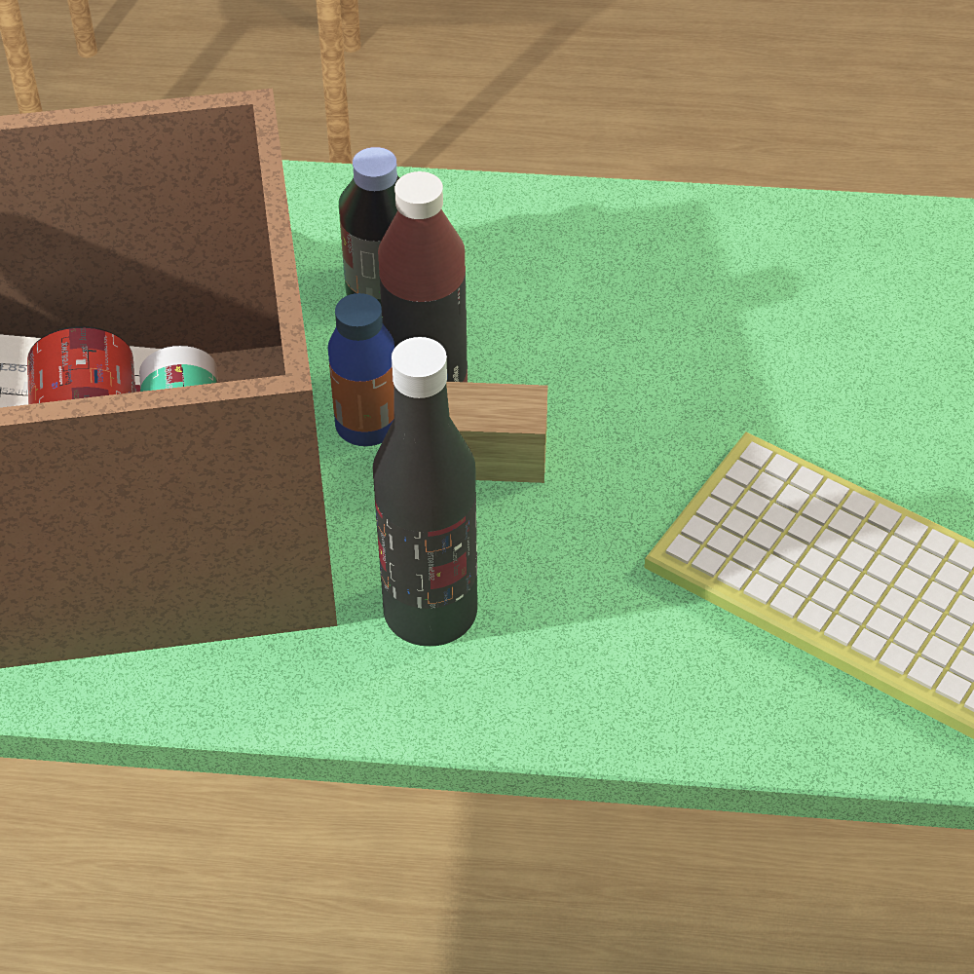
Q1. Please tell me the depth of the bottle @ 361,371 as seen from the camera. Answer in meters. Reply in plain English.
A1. Somewhere near 1.31 m.

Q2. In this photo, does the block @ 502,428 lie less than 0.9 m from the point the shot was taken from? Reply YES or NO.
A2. NO.

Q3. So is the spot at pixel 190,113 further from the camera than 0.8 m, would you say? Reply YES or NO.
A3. YES.

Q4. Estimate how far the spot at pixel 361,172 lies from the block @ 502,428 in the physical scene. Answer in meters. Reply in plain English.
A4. Close to 0.21 m.

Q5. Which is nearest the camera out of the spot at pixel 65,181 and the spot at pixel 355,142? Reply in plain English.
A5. The spot at pixel 65,181 sits closer.

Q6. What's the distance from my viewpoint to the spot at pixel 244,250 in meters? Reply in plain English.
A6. 1.35 m from the camera.

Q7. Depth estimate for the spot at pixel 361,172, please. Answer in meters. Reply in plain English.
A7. The camera is 1.37 m from the spot at pixel 361,172.

